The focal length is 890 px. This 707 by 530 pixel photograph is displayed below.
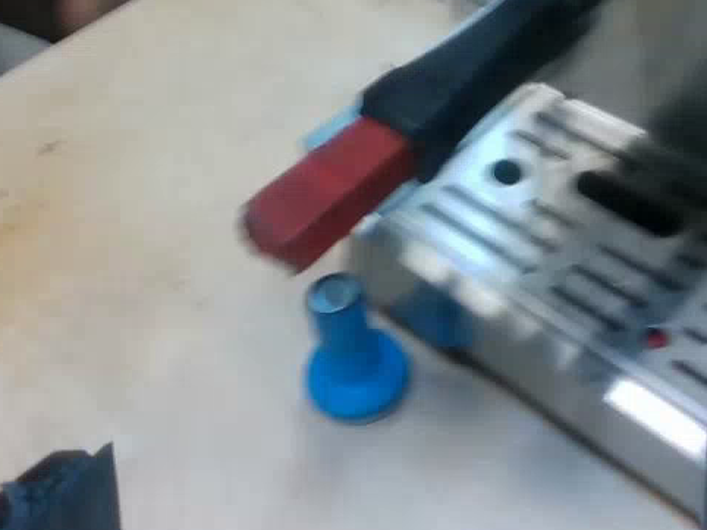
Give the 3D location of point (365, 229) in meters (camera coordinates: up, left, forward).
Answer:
(0.017, -0.006, 0.430)

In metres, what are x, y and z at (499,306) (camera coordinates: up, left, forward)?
(-0.018, -0.063, 0.385)

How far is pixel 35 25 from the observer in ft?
4.327

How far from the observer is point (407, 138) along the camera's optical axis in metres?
0.253

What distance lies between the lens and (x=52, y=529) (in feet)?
0.292

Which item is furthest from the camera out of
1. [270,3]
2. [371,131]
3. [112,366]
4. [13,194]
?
[270,3]

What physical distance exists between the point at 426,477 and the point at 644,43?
217mm

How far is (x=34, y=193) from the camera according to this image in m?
0.574

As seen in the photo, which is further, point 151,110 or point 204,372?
point 151,110

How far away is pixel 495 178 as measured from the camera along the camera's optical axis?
17.01 inches

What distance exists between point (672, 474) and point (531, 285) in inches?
3.78

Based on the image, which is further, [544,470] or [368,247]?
[368,247]

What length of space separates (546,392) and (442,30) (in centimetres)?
31.8

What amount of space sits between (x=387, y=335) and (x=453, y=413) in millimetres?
50

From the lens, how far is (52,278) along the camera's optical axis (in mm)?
521

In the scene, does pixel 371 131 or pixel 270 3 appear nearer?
pixel 371 131

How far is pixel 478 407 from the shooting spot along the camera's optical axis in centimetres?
41.7

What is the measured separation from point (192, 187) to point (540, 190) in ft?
0.749

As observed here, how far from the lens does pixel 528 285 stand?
0.387m

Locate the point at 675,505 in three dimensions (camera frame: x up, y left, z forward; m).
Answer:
(-0.101, -0.135, 0.370)

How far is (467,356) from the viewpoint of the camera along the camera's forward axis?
0.436 metres

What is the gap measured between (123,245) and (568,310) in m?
0.274

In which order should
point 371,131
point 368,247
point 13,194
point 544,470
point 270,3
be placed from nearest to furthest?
point 371,131 → point 544,470 → point 368,247 → point 13,194 → point 270,3
